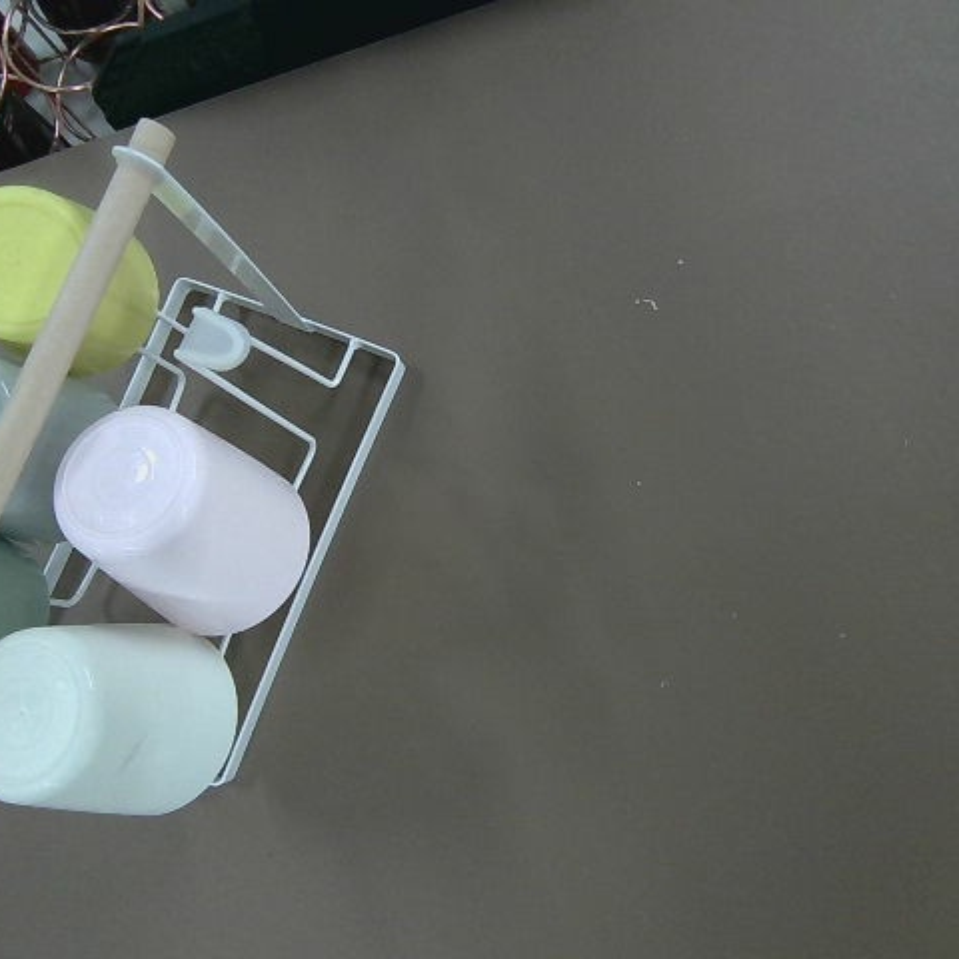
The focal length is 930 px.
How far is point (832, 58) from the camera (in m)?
0.47
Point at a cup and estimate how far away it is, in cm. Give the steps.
Location: (102, 718)
Edges: (95, 626), (95, 812)
Size in pixels = 812 - 626 = 186 px
Physical size: about 6.4 cm
Distance from the camera = focal length * physical size / size in pixels = 930 * 6.4 / 186 = 32.0 cm
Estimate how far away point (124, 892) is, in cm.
45.3
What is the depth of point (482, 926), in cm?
42.7
